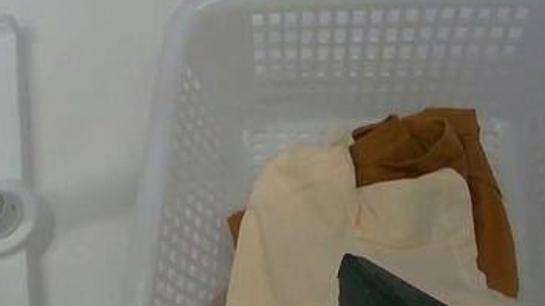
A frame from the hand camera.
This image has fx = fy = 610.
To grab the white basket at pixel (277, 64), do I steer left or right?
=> right
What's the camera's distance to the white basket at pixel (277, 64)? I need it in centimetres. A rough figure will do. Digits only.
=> 41
